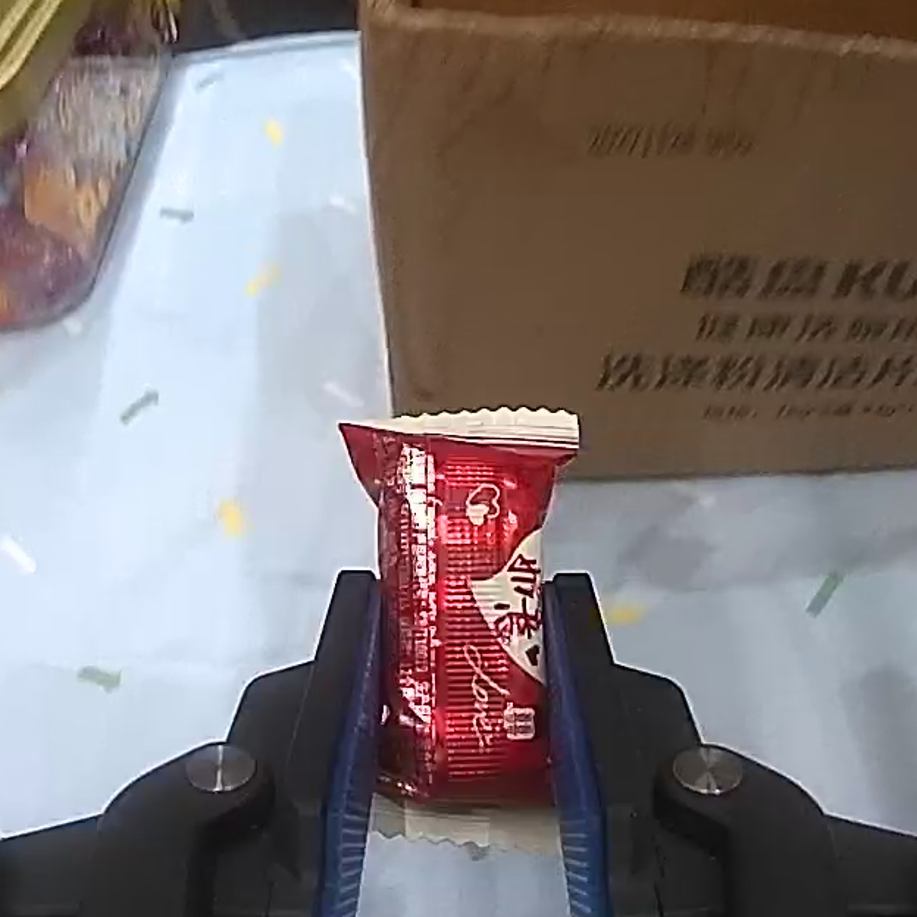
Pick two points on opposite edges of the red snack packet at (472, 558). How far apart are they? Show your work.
Real span ≈ 5.3 cm
Opposite edges: (458, 411), (496, 811)
Span in pixels = √((496 - 458)² + (811 - 411)²) = 402 px
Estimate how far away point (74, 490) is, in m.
0.264
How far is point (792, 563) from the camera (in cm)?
24.6
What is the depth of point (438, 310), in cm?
20.3
